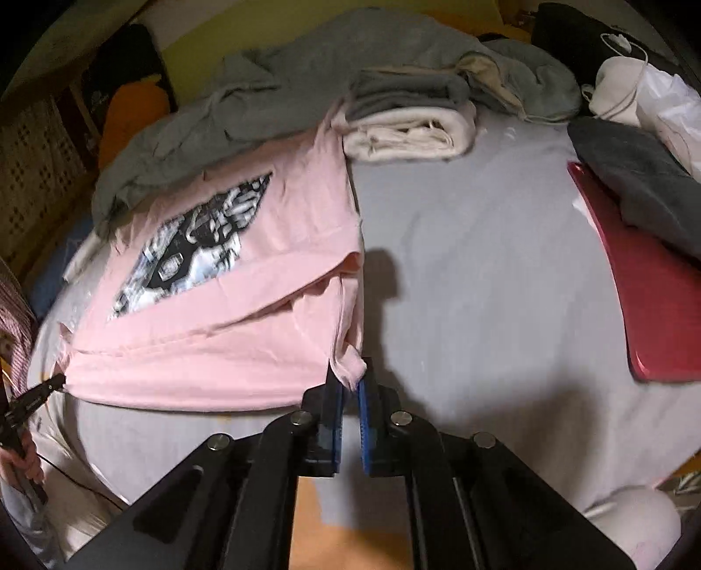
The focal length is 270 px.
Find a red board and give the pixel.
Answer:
(657,298)

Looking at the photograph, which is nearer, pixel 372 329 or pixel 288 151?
pixel 372 329

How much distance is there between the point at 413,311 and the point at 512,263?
0.235 feet

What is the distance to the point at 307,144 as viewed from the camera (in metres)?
0.376

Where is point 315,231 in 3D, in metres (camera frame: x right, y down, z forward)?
(-0.029, -0.053, 0.216)

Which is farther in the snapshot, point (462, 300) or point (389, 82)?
point (389, 82)

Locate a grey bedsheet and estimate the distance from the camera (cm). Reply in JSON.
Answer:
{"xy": [473, 272], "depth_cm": 15.4}

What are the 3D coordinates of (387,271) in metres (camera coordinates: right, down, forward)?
(0.024, -0.016, 0.176)

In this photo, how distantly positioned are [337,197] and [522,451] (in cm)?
23.5

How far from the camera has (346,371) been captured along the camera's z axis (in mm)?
113

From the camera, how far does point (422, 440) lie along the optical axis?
0.226ft

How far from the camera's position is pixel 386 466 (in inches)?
2.63

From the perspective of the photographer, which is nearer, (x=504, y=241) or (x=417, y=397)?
(x=417, y=397)

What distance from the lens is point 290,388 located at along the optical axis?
0.443 feet

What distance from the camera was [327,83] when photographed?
439 millimetres

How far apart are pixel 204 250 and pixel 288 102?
38.9 cm

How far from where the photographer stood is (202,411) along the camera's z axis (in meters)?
0.152

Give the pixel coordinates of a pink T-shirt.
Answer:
(280,245)

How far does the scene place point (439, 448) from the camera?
0.064m

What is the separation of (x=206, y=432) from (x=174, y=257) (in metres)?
0.231
